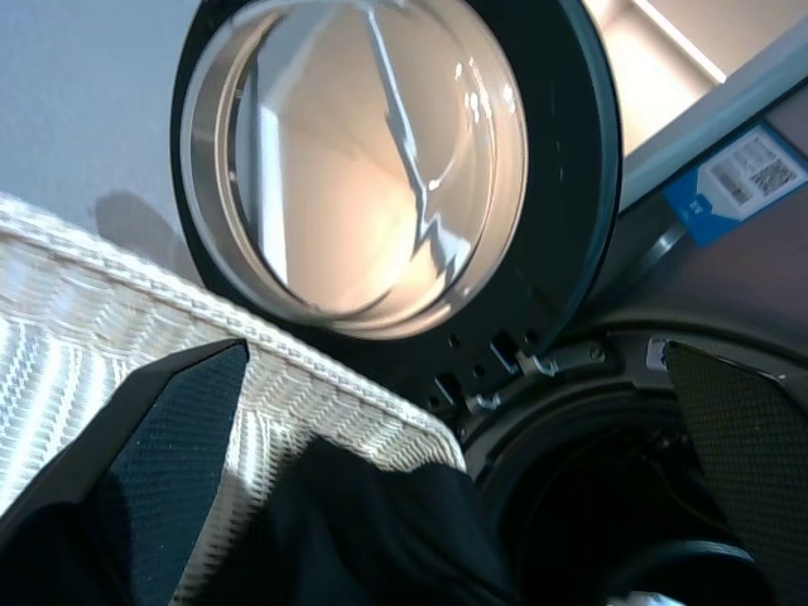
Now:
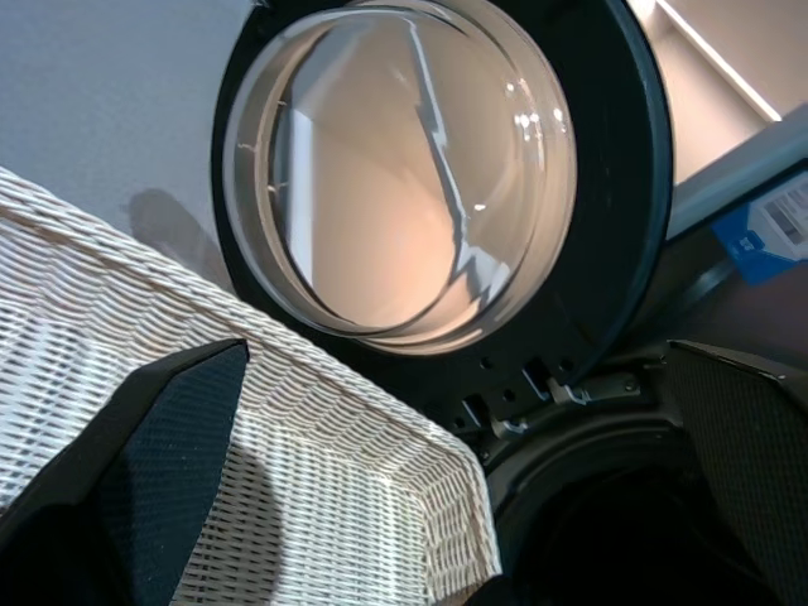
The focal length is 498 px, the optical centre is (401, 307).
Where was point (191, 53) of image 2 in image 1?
[150, 54]
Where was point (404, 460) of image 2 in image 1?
[380, 442]
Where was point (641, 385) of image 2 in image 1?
[606, 351]
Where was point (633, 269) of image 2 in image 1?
[588, 238]
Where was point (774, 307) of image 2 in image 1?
[724, 266]
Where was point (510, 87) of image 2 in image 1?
[458, 66]
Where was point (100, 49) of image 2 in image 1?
[54, 53]
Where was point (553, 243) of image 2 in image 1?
[511, 217]
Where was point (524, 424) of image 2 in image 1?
[497, 399]
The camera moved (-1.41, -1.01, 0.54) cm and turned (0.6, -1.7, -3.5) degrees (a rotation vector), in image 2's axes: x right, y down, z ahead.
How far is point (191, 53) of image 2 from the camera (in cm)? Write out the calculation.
In image 1: (150, 54)
Lens distortion: small
Without the rotation = (150, 54) rotated by (-0.6, 1.7, 3.5) degrees = (185, 50)
Parallax in x = 185 - 191 = -6 px, too small to triangulate
Estimated depth: about 99.4 cm
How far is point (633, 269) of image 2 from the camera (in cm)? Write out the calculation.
In image 1: (588, 238)
Lens distortion: small
Without the rotation = (588, 238) rotated by (-0.6, 1.7, 3.5) degrees = (609, 255)
Parallax in x = 609 - 633 = -24 px
Pixels from centre = 609 - 401 = 208 px
Depth = (focal length * move right - pixels from centre * move ahead) / parallax = (498 * (-1.41) - 208 * 0.54) / (-24) = (-702.18 - 112.32) / (-24) = -814.5 / (-24) = 33.9 cm
